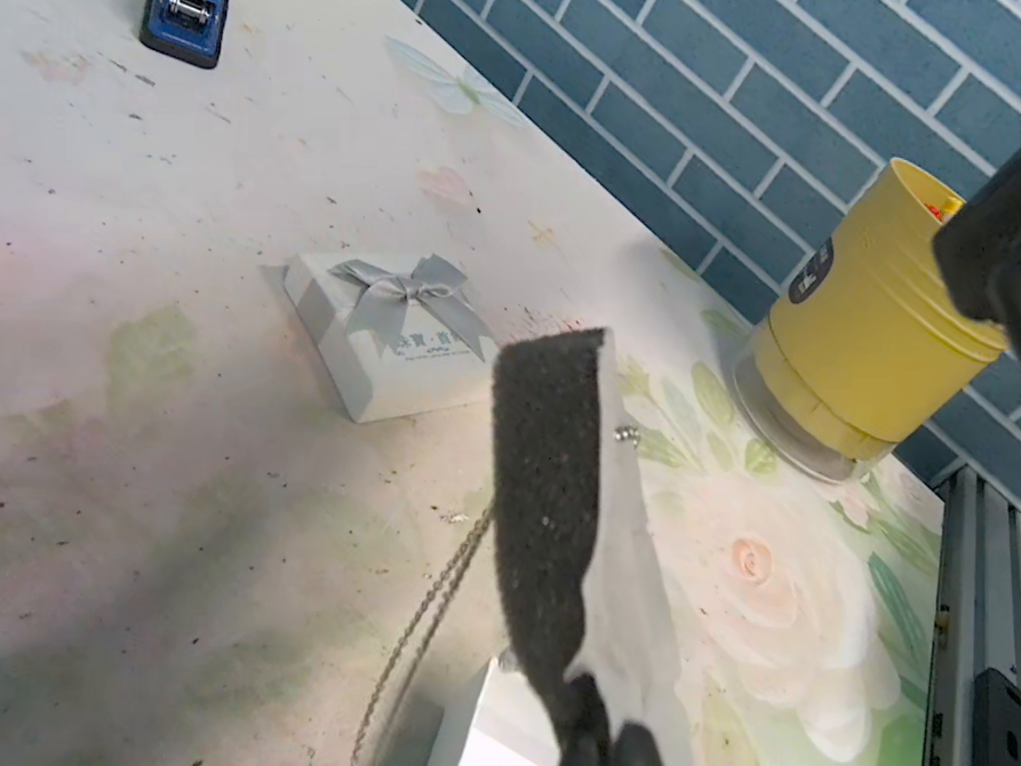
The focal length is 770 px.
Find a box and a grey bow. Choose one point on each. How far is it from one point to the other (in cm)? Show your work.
Box: at (400, 362), depth ≈ 30.1 cm
Grey bow: at (431, 287), depth ≈ 33.8 cm
Offset in the image plane ≈ 2.8 cm
Depth offset = 33.8 − 30.1 = 3.7 cm
Total distance = √(offset in the image plane² + depth offset²) = √(2.8² + 3.7²) = 4.6 cm
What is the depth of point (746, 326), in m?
0.558
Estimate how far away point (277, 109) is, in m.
0.409
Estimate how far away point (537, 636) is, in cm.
9.8
